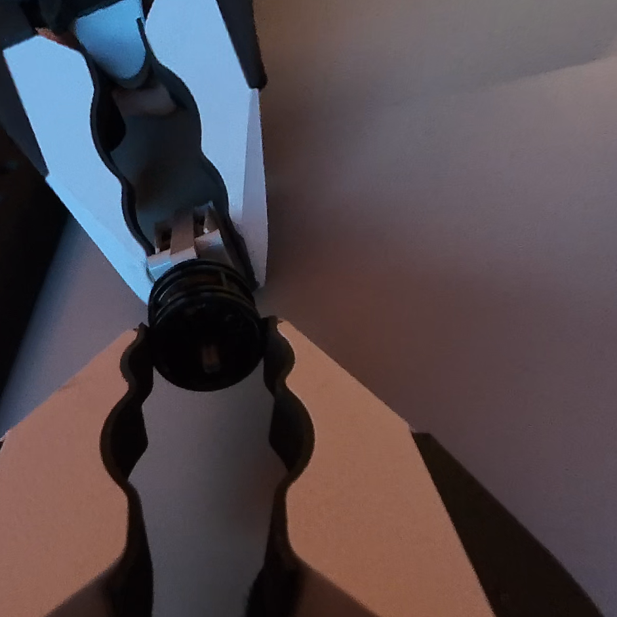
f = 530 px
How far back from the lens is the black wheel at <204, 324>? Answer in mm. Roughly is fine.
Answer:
~128 mm
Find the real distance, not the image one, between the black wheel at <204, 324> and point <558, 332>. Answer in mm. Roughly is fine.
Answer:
~107 mm
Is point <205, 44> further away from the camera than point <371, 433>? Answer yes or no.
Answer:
yes
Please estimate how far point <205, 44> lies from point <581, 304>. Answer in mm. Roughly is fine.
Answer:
~142 mm
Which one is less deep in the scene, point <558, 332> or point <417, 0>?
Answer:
point <558, 332>
